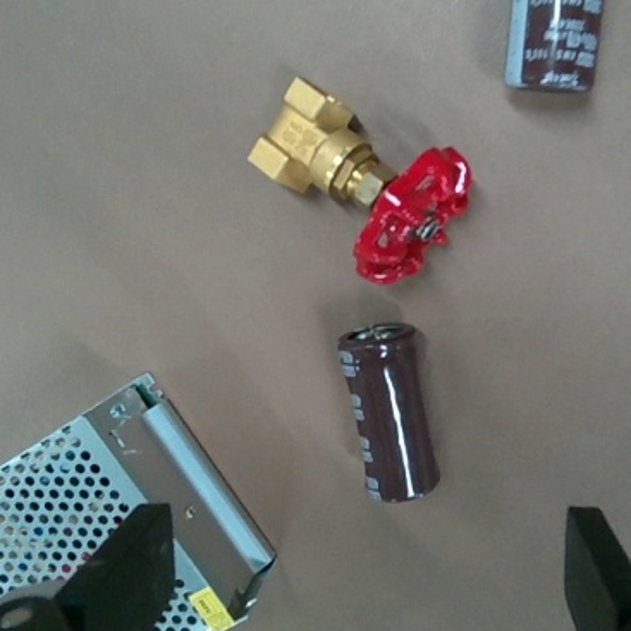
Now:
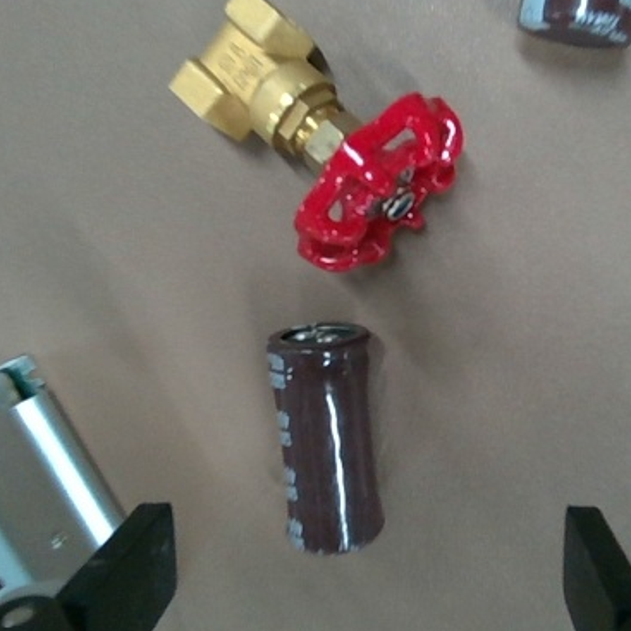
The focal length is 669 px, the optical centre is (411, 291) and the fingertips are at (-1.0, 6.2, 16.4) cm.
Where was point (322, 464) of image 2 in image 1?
[389, 432]
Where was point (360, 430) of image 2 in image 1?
[415, 404]
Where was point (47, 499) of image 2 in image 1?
[177, 481]
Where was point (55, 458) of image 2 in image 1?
[178, 448]
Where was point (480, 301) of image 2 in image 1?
[498, 295]
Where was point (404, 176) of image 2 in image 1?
[430, 208]
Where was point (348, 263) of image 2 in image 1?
[394, 277]
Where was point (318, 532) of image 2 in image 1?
[390, 485]
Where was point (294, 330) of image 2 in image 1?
[357, 332]
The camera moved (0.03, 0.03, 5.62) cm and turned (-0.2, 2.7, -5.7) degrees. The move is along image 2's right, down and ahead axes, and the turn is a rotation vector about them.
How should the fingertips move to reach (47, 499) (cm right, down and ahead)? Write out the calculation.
Match in image 1: (177, 481)
Lens distortion: small
With the camera's turn undone = (177, 481) rotated by (0.2, -2.7, 5.7) degrees = (123, 456)
Parallax in x = 123 - 47 = 76 px
Pixels from centre = 123 - 411 = -288 px
Depth = (focal length · move right - pixels from centre · move ahead) / parallax = (669 · 0.03 - (-288) · 5.62) / 76 = (20.07 - (-1618.56)) / 76 = 1638.63 / 76 = 21.6 cm
Right of the camera ≈ -11.9 cm
Down from the camera ≈ 6.8 cm
From the fingertips = (right, down, depth) - fingertips = (-11.9, 6.8, 21.6) - (-1.0, 6.2, 16.4) = (-10.9, 0.6, 5.2) cm
If I closed now, would that point be between the fingertips? no
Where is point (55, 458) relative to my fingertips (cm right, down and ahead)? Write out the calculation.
Match in image 1: (178, 448)
Lens distortion: small
With the camera's turn undone = (178, 448) rotated by (0.2, -2.7, 5.7) degrees = (128, 422)
Parallax in x = 128 - 55 = 73 px
Pixels from centre = 128 - 411 = -283 px
Depth = (focal length · move right - pixels from centre · move ahead) / parallax = (669 · 0.03 - (-283) · 5.62) / 73 = (20.07 - (-1590.46)) / 73 = 1610.53 / 73 = 22.1 cm
Right of the camera ≈ -11.9 cm
Down from the camera ≈ 5.6 cm
From the fingertips = (right, down, depth) - fingertips = (-11.9, 5.6, 22.1) - (-1.0, 6.2, 16.4) = (-10.9, -0.6, 5.7) cm
If I closed now, would that point be between the fingertips? no
